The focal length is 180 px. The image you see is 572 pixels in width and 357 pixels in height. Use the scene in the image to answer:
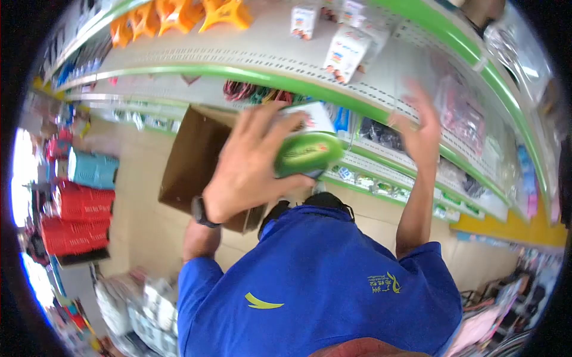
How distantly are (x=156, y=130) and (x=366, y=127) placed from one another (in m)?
2.061

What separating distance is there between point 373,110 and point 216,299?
0.504 m

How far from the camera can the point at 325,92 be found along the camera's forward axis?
376 mm

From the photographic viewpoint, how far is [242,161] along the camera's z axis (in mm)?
208

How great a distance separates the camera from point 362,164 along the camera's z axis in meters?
1.097

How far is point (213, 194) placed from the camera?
0.722 ft

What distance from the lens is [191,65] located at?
1.194 ft

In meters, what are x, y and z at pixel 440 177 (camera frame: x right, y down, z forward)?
(0.798, -0.029, 0.760)

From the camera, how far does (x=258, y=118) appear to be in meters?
0.218

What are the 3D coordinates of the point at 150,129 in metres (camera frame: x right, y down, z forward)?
(-1.635, -0.618, 1.560)

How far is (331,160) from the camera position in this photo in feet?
0.818

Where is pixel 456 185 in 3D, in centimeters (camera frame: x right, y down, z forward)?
(92.4, 1.5, 72.8)

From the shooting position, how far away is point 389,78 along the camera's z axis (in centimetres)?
37.7

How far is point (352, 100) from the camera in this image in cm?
39.3

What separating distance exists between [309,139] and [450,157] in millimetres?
479
